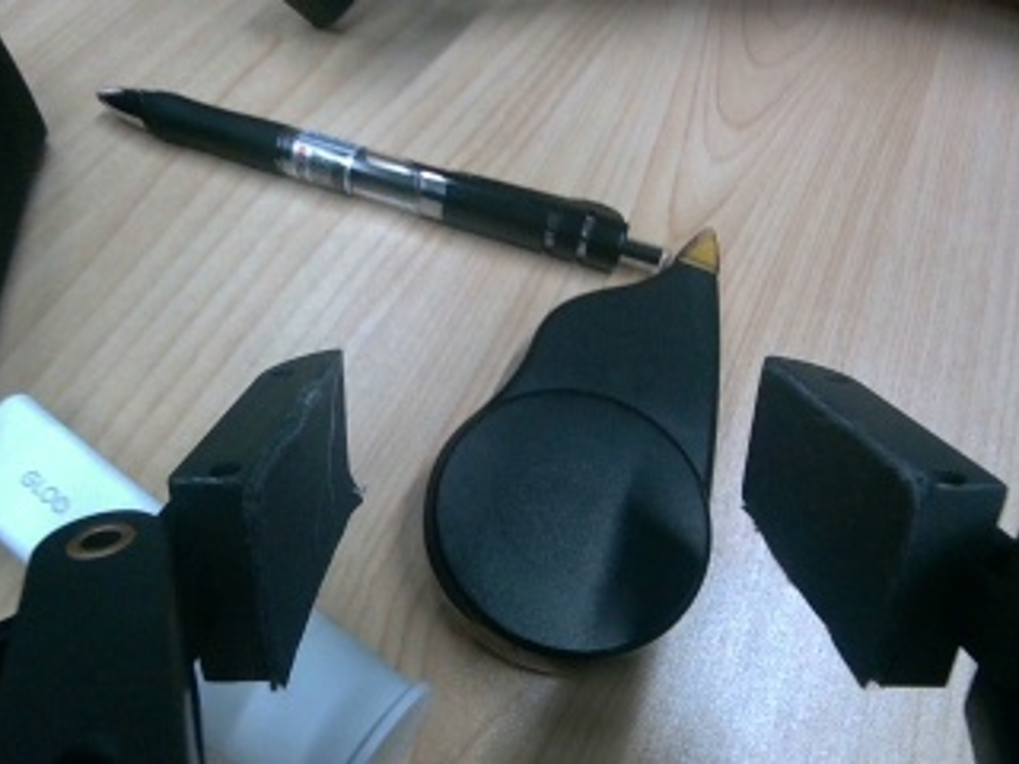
In reality, the black tape dispenser is 1.9in wide.
The Euclidean distance from the black tape dispenser at 568,523 to the black pen at 568,230 measures 2.9in.
Between the black pen and the black tape dispenser, the one lying at greater depth is the black pen.
